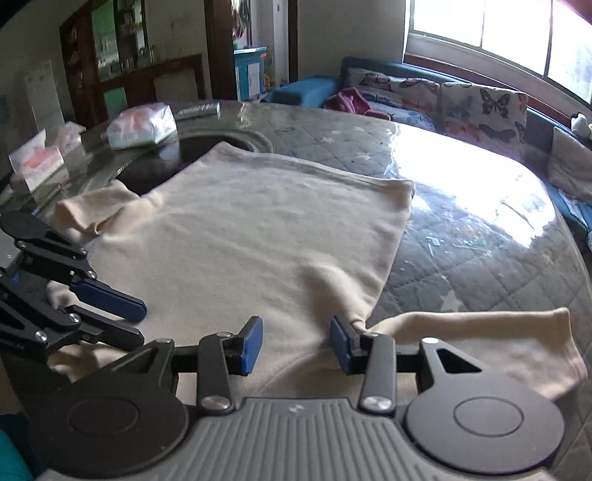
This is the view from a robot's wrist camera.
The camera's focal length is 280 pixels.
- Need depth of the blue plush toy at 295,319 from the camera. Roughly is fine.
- No blue plush toy in view, so I can't say.
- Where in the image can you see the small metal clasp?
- I can't answer that: there isn't a small metal clasp in the photo.
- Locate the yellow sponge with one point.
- This image doesn't seem to have a yellow sponge in it.
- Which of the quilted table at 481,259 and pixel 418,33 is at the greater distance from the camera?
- pixel 418,33
